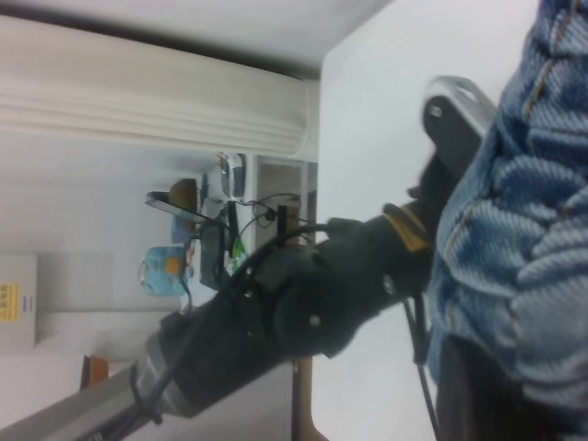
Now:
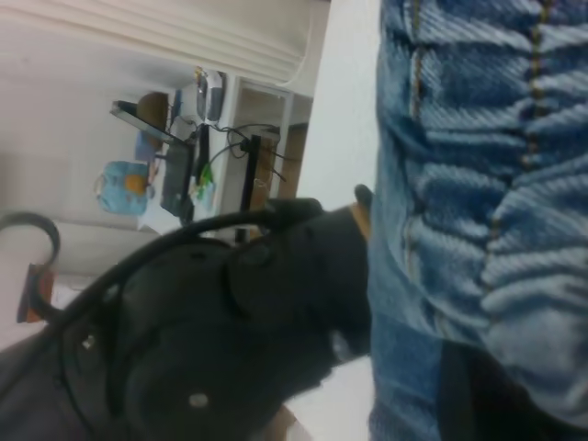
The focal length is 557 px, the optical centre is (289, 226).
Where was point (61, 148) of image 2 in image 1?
[103, 242]
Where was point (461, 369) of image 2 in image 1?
on the gripper
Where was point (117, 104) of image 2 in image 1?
[150, 195]
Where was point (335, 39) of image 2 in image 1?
[327, 113]
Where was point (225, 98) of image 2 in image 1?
[246, 175]
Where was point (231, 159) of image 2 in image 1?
[258, 229]
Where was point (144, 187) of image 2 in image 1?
[183, 268]
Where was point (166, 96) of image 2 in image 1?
[194, 181]
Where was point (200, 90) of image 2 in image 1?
[223, 171]
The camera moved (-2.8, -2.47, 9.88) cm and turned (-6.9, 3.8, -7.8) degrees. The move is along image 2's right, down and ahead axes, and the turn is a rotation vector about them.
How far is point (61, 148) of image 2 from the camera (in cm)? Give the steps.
Match in image 1: (103, 242)
Lens distortion: small
With the camera's turn undone = (103, 242) rotated by (6.9, -3.8, 7.8) degrees = (64, 146)
Shift in x = 64 - 61 = 3 px, too small to triangulate
Depth ~ 283.7 cm
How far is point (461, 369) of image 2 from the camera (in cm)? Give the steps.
Match in image 1: it moves with the camera, so can't triangulate
Depth ~ 10.9 cm
